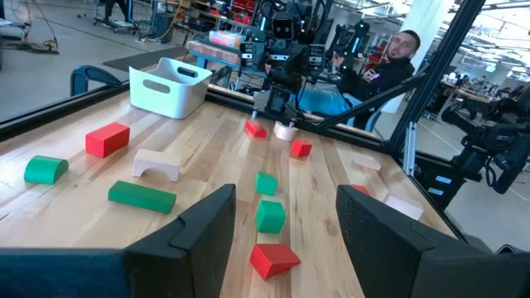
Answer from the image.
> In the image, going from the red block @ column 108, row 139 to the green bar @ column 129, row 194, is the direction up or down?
down
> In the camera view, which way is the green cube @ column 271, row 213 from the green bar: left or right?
right
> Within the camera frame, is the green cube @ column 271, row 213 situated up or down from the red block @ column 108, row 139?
down
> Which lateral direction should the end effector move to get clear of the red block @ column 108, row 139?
right
